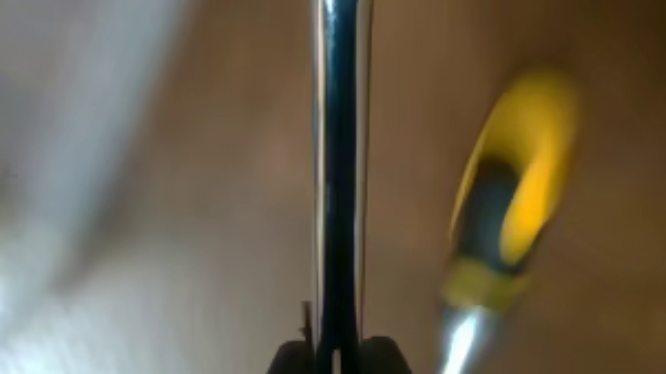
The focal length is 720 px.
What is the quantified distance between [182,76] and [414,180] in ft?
0.29

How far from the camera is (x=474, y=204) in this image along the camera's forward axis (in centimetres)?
23.3

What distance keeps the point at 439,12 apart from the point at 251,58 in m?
0.07

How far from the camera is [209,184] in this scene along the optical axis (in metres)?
0.25

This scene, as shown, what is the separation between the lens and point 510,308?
0.26 meters

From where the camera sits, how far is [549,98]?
0.748ft

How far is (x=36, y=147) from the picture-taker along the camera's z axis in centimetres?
24.5

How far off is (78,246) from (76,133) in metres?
0.04

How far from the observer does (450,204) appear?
253 mm

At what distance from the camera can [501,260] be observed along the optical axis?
23.2 cm

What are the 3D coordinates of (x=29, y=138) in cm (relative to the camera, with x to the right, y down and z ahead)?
(-10.4, -1.7, 24.4)

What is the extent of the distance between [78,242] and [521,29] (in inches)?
6.70

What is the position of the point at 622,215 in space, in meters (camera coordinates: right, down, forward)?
(0.103, 0.010, 0.256)

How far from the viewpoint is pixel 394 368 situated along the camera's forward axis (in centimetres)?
8.7

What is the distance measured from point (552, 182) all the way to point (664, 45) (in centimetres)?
7.3

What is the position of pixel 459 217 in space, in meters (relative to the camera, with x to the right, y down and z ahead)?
(0.043, 0.010, 0.245)

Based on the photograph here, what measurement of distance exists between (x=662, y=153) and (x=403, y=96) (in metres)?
0.10

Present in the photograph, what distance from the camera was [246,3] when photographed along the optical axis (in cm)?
24.3
